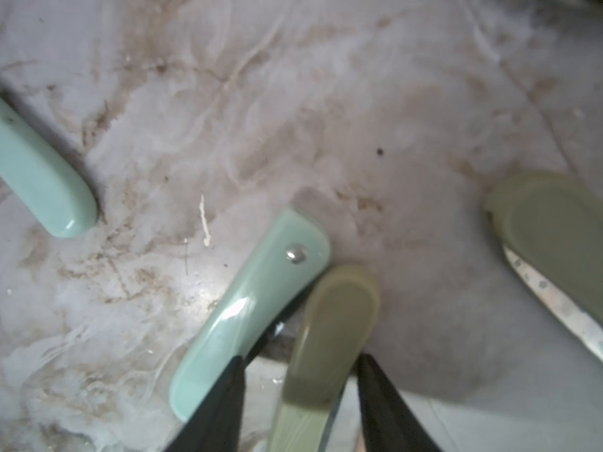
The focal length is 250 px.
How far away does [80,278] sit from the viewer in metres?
0.112

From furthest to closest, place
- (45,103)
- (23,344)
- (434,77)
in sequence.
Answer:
(23,344)
(45,103)
(434,77)

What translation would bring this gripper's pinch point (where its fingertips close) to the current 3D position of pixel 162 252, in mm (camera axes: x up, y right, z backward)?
(40, -56, -6)

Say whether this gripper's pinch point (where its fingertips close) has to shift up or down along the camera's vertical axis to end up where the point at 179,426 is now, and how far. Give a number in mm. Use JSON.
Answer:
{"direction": "down", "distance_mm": 38}

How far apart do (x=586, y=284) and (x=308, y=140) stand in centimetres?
8.7

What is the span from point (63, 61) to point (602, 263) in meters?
0.180

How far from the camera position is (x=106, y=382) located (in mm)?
123

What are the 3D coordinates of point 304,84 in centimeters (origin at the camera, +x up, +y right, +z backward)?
(4.2, 0.1, -8.0)

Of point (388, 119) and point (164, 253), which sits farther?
point (164, 253)

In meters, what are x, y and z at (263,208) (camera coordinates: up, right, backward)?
(0.006, -0.014, -0.091)

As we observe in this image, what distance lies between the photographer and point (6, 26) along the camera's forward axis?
0.093 meters

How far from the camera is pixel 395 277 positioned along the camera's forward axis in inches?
3.45

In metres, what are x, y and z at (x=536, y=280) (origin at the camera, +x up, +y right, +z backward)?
(-0.015, 0.071, -0.076)

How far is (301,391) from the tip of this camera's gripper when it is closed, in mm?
9

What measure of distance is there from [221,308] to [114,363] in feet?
0.235

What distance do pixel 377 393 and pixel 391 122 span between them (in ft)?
0.249

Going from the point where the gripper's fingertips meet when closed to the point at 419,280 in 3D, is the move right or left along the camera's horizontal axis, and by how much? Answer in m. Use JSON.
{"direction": "right", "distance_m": 0.039}

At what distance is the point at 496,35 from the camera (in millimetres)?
69

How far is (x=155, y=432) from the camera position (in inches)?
4.89

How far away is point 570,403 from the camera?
0.283 ft

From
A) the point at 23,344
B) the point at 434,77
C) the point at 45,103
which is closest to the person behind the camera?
the point at 434,77

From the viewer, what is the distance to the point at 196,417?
66 millimetres

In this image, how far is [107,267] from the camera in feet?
0.355

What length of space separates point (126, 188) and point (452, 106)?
0.116m

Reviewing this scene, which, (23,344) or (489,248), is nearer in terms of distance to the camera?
(489,248)
